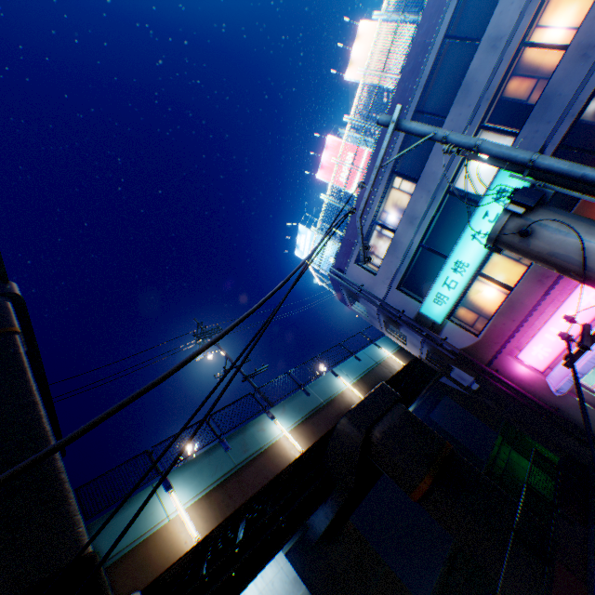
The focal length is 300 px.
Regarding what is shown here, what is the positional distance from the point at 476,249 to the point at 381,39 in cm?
1249

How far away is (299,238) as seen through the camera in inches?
894

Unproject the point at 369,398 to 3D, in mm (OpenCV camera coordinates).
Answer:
(3843, 5380, 15867)

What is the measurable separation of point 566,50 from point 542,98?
1.39 m

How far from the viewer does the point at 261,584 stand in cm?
1595

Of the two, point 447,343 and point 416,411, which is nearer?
point 447,343

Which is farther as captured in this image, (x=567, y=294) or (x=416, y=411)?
(x=416, y=411)

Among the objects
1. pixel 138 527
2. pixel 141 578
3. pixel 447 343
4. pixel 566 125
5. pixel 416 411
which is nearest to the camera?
pixel 141 578

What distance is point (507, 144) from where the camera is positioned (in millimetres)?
12391

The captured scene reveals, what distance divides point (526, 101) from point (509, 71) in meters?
1.43

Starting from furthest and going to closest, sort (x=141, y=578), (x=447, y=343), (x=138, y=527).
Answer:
(x=447, y=343)
(x=138, y=527)
(x=141, y=578)

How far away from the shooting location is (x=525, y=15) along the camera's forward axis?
35.3ft

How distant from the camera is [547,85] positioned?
1077 centimetres

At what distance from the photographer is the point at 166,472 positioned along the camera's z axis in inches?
117

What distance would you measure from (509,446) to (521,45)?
35.1 m

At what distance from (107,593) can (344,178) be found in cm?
2096

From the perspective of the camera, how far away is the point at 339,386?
1716cm

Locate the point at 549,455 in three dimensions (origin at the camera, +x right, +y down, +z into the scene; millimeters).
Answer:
(24565, 15336, 28953)

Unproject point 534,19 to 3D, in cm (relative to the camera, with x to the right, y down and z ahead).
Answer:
(870, -1021, 1095)

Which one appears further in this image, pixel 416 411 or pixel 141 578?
pixel 416 411

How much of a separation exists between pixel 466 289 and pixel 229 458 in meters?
13.1

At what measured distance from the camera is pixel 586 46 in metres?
9.94

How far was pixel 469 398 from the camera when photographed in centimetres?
4244
